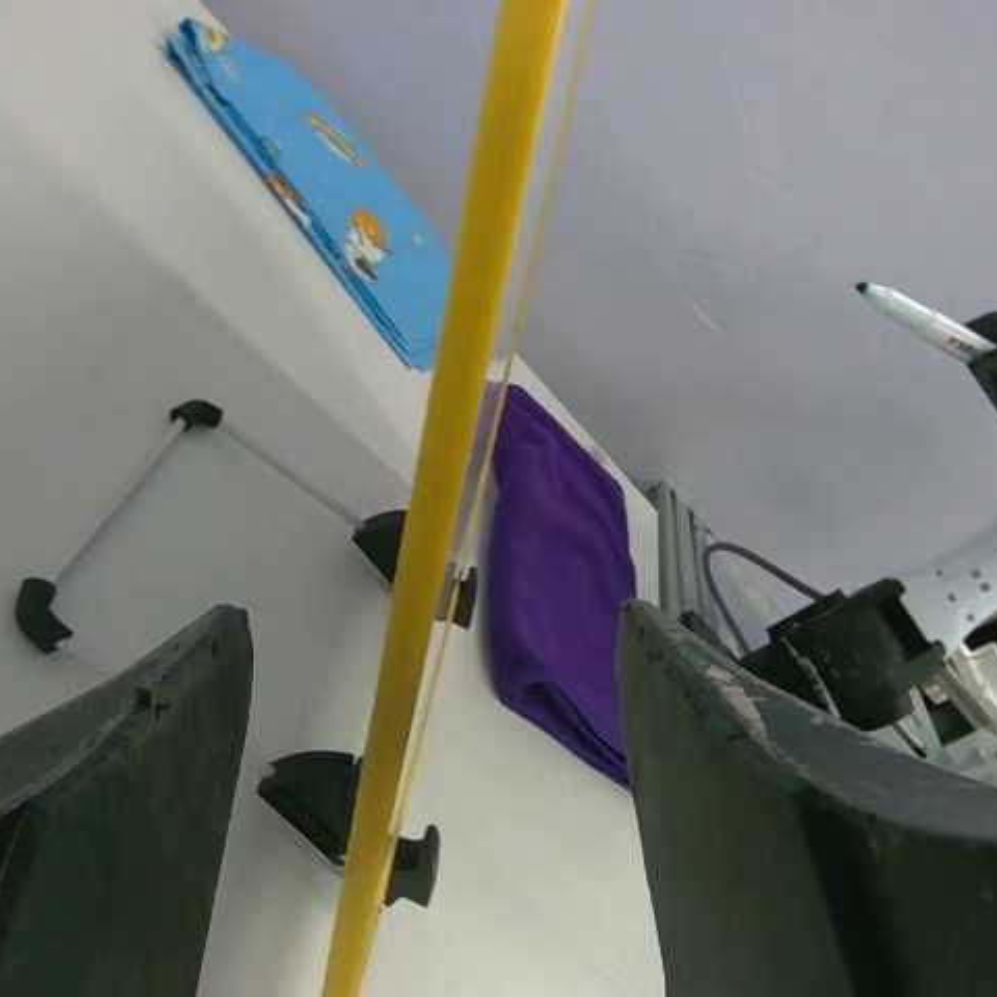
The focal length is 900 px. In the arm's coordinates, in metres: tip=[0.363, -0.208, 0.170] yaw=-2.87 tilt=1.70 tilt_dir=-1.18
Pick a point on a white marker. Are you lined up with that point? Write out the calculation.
White marker: pixel (950, 337)
Going straight down, the gripper lands at: (1, 940)
Gap right in the image ≈ 0.157 m
Gap up in the image ≈ 0.162 m
Image right, in the arm's axes = (cos(yaw), sin(yaw)) = (cos(-2.87), sin(-2.87)) = (-0.963, -0.268)
Image up, in the arm's axes = (-sin(yaw), cos(yaw)) = (0.268, -0.963)
Move = gap right × image right + gap up × image up = 0.157 × (-0.963, -0.268) + 0.162 × (0.268, -0.963) = (-0.108, -0.198) m
New position = tip + move = (0.363, -0.208) + (-0.108, -0.198) = (0.255, -0.406) m
Distance to move = √((-0.108)² + (-0.198)²) = 0.226 m
Lined up (within 0.02 m)? 0.226 ≥ 0.02, so no
